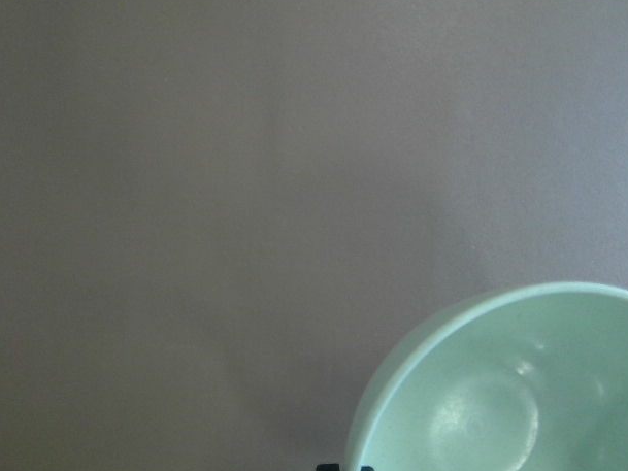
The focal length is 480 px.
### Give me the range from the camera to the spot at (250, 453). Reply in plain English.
The distance between the lens and the spot at (250, 453) is 223 millimeters.

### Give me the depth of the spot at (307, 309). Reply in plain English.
The camera is separated from the spot at (307, 309) by 230 millimeters.

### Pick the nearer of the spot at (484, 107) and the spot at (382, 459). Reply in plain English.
Of the spot at (484, 107) and the spot at (382, 459), the shallower in depth is the spot at (382, 459).

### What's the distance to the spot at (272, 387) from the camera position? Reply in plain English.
The depth of the spot at (272, 387) is 226 millimeters.

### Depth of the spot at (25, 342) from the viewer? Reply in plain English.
In camera coordinates, the spot at (25, 342) has a depth of 209 millimeters.

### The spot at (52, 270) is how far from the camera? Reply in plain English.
Relative to the camera, the spot at (52, 270) sits at a depth of 212 millimeters.

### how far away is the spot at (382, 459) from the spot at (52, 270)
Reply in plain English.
The segment joining the spot at (52, 270) and the spot at (382, 459) has a length of 162 millimeters.

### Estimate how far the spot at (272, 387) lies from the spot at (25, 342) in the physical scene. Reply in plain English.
The straight-line distance between the spot at (25, 342) and the spot at (272, 387) is 111 millimeters.

